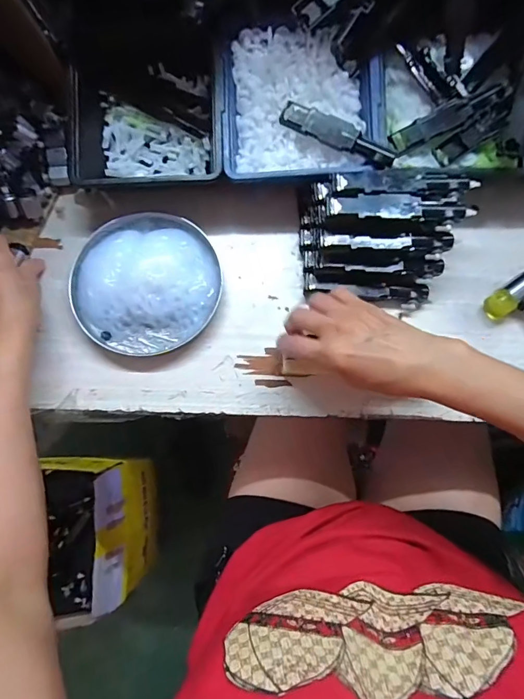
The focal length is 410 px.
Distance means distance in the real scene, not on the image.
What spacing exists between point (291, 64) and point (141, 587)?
100.2 cm

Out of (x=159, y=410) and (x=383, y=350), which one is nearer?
(x=383, y=350)

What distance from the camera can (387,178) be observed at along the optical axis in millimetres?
359

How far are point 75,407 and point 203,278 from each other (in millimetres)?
173

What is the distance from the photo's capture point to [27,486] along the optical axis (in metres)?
0.311

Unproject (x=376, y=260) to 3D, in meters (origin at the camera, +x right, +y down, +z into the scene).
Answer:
(0.109, -0.085, 0.393)

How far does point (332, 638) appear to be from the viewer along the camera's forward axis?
22.8 centimetres

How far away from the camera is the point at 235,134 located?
1.310 feet

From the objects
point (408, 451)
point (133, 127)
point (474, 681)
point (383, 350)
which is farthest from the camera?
point (408, 451)

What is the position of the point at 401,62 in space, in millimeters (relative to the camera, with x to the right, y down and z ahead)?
(135, -279, 399)

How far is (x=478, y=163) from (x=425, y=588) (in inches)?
14.75

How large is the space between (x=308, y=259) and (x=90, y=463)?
1.777 ft

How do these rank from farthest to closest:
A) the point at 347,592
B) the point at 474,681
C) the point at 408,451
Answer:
1. the point at 408,451
2. the point at 347,592
3. the point at 474,681

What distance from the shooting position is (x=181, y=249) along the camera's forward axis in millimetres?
400

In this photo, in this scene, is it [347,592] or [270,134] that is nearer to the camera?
[347,592]

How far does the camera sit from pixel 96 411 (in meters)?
0.388

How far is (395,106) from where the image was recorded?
15.81 inches

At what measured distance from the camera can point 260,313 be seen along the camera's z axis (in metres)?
0.409

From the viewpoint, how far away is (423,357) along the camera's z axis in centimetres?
29.7

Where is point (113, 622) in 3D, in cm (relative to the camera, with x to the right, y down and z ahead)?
(-31.2, 57.3, 86.0)

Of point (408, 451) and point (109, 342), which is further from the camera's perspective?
point (408, 451)

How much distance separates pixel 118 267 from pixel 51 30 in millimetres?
220

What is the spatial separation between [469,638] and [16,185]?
20.13 inches
